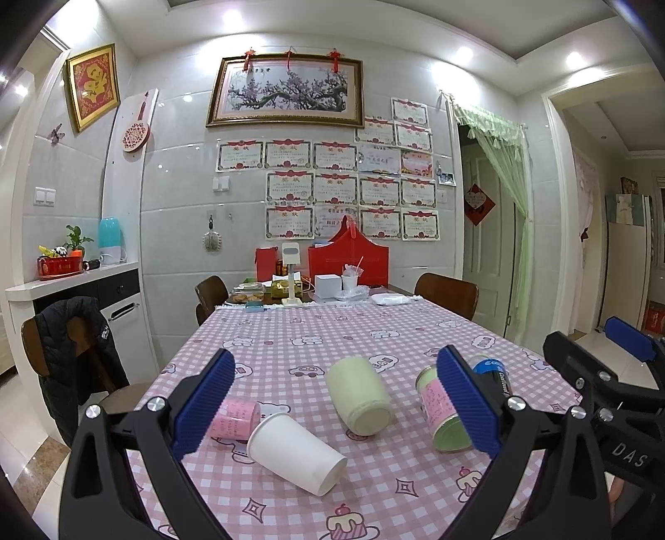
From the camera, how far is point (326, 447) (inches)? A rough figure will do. roughly 9 inches
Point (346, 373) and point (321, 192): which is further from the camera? point (321, 192)
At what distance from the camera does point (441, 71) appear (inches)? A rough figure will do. roughly 56 inches
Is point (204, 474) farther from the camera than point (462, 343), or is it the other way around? point (462, 343)
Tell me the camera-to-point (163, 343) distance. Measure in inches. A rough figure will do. roughly 53 inches
